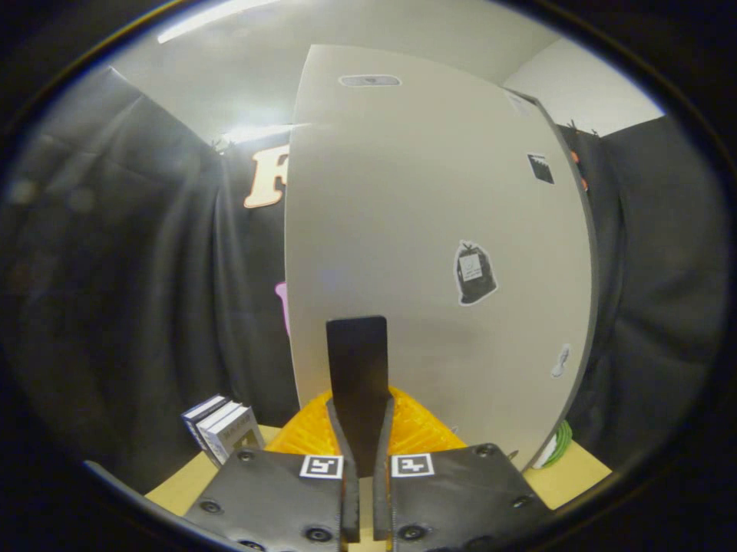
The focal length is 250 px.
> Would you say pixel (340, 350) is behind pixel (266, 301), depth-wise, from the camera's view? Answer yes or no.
No.
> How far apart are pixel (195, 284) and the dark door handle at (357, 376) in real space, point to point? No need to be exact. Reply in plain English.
Best guess: 81 cm.
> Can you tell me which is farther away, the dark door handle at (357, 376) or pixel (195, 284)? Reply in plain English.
Pixel (195, 284), it's more distant.
